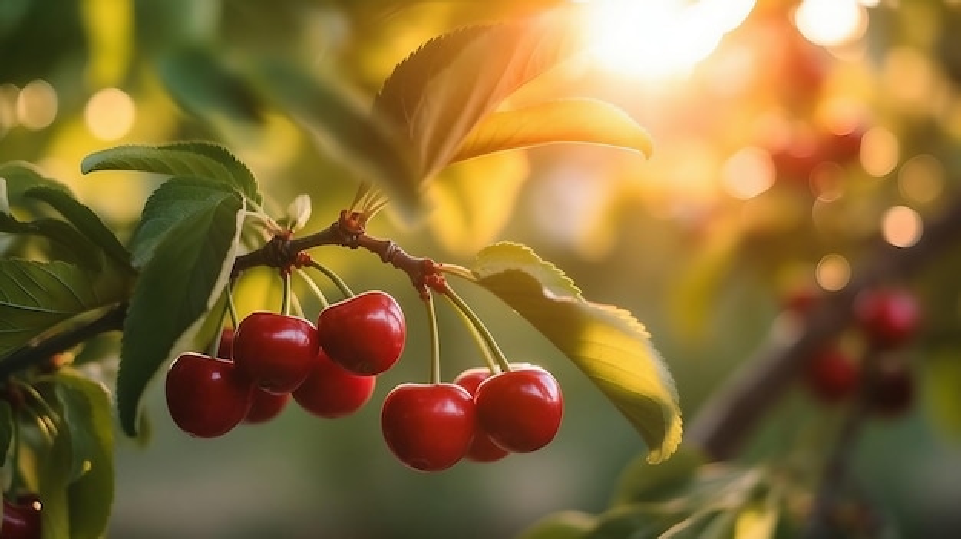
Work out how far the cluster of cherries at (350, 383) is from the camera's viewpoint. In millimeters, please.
~457 mm
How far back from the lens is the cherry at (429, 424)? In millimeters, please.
~433 mm
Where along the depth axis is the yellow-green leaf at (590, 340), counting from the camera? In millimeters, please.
~427 mm
